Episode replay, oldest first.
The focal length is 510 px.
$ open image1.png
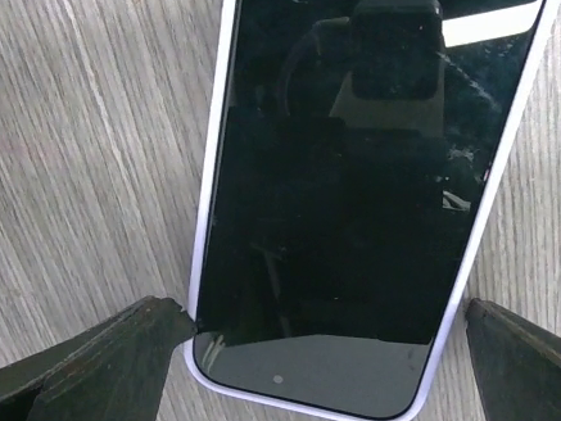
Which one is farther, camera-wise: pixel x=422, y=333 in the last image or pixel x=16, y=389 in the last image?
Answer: Pixel x=422, y=333 in the last image.
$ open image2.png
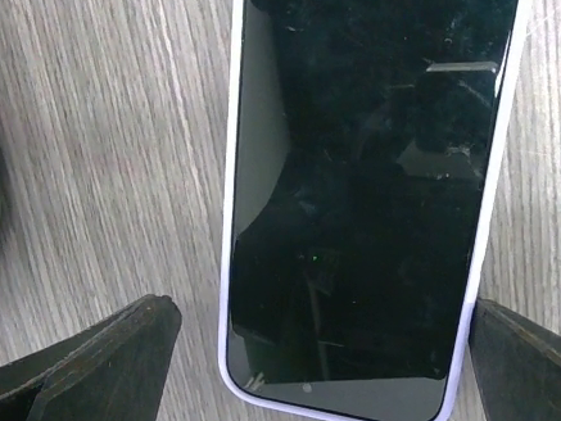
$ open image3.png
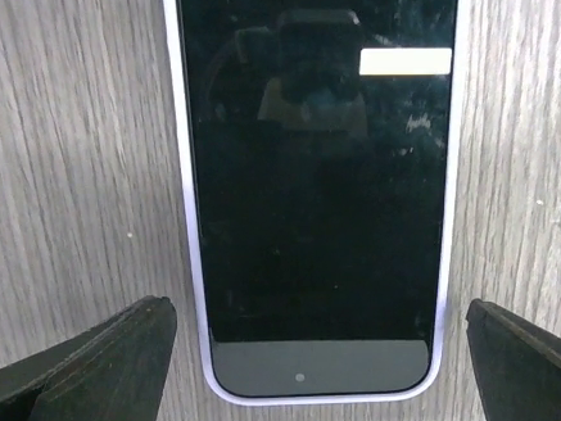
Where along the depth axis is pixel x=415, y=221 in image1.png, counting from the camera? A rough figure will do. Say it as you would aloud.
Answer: Thirteen centimetres.
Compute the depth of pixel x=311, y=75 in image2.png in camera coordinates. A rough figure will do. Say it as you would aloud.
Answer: Fourteen centimetres.
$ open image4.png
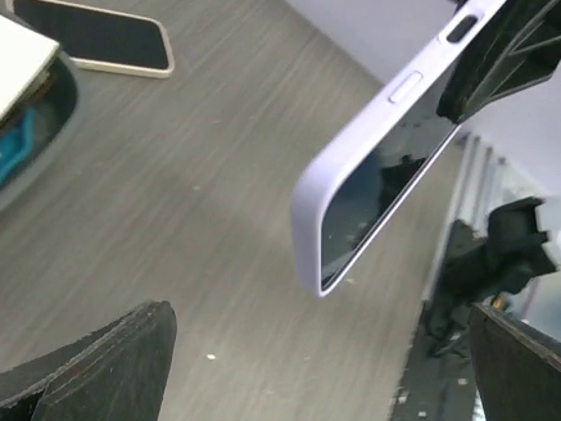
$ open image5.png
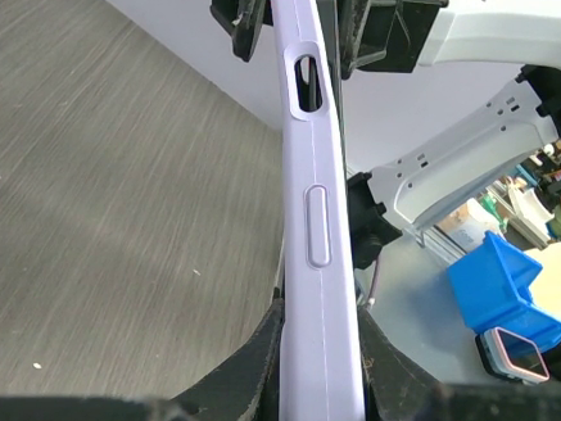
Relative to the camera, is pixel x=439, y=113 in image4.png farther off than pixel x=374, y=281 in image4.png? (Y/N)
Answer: N.
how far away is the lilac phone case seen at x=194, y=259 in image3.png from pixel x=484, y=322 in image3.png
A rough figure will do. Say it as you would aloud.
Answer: Eight centimetres.
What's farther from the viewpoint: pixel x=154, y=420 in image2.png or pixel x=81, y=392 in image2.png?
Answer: Pixel x=154, y=420 in image2.png.
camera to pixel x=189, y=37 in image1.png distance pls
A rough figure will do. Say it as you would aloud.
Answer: Fourteen centimetres.
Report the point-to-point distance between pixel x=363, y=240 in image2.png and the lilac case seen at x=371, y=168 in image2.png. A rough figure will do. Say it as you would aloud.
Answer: Two centimetres.
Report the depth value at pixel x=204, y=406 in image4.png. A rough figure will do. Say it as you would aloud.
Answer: Forty-two centimetres.
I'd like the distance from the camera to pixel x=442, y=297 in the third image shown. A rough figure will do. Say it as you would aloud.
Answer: Fifteen centimetres.
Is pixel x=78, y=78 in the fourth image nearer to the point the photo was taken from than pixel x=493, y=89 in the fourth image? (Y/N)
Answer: N.
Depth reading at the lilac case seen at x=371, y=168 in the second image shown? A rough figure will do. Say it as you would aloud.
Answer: Fourteen centimetres.
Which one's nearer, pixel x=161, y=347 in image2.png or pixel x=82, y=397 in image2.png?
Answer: Pixel x=82, y=397 in image2.png.
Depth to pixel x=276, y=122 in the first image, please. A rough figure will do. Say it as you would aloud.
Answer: Thirteen centimetres.
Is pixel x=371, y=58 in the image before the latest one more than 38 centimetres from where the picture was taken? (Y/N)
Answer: Y.
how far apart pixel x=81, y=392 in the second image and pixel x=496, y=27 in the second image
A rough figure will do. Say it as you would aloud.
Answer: Twelve centimetres.
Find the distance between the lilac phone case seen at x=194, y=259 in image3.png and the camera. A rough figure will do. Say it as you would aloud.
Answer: Fifteen centimetres.
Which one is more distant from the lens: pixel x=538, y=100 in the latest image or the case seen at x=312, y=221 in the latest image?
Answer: Pixel x=538, y=100 in the latest image.
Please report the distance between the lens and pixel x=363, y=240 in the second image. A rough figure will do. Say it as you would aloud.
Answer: Fourteen centimetres.
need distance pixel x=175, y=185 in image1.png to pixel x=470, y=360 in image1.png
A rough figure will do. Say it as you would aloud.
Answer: Eleven centimetres.
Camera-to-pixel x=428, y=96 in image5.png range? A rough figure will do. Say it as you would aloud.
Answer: Eighty-two centimetres.
